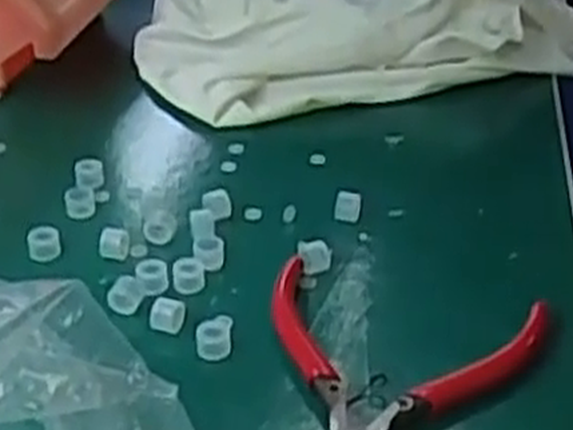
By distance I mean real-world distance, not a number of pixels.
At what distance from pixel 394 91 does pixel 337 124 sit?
0.04 metres

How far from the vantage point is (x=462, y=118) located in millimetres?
541

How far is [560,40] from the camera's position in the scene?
1.840 feet

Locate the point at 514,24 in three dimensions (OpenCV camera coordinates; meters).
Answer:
(0.119, -0.099, 0.546)

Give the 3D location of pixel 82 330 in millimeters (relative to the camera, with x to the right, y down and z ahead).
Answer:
(-53, 30, 278)

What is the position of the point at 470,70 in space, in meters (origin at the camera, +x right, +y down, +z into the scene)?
(0.095, -0.075, 0.539)

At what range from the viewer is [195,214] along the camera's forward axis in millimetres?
433

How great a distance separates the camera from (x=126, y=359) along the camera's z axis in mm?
285

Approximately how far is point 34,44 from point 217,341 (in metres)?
0.21

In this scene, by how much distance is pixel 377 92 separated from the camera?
1.749 feet

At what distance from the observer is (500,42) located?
536 mm

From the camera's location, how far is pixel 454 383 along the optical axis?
0.35 m

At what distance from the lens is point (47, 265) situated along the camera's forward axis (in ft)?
1.39

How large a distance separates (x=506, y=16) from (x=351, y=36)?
8.2 centimetres

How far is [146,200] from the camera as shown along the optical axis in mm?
445

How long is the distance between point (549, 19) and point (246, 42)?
162 mm
